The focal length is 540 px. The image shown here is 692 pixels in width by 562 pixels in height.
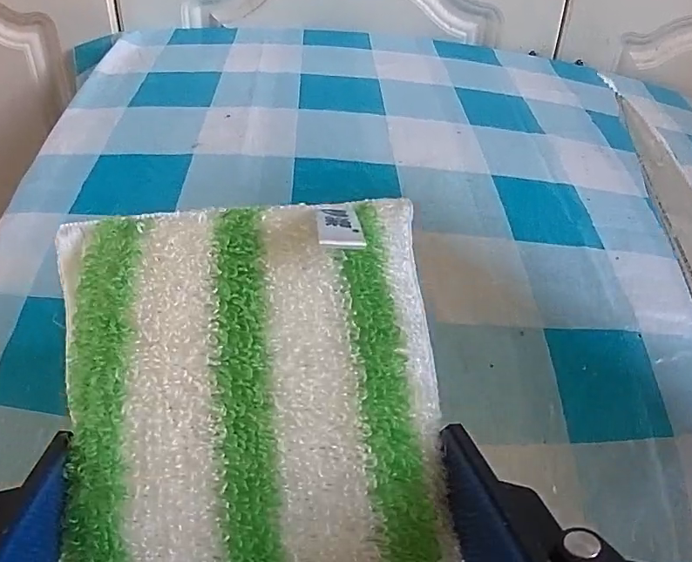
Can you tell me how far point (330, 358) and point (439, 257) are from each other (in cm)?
14.5

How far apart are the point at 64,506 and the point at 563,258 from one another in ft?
0.807

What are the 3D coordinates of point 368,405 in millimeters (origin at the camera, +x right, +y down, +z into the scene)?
(5, 26, 110)

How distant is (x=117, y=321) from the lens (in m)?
0.110

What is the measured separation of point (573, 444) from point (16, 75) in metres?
0.548

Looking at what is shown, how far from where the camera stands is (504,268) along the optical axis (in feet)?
0.814

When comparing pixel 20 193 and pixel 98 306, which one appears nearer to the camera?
pixel 98 306

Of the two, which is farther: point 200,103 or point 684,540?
point 200,103

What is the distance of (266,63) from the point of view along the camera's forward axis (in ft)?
1.239

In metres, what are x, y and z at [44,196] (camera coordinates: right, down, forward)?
(-0.161, -0.047, 0.252)

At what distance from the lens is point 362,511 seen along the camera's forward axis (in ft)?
0.319

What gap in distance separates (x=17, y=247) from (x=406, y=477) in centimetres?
21.8

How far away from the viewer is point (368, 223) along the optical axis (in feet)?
0.460

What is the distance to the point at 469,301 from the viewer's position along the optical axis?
23.1 cm

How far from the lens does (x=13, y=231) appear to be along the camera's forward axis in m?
0.232

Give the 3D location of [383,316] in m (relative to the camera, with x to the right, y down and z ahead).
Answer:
(0.009, 0.008, 0.124)

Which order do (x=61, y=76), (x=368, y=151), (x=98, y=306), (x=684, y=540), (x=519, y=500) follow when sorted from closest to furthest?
(x=519, y=500), (x=98, y=306), (x=684, y=540), (x=368, y=151), (x=61, y=76)

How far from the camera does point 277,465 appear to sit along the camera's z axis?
0.098 meters

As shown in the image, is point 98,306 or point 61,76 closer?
point 98,306

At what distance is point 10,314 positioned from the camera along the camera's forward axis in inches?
7.76

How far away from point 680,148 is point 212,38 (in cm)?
40.3

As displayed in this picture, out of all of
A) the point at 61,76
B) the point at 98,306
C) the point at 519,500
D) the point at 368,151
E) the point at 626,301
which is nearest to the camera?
the point at 519,500

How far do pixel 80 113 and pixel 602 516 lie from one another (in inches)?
14.41
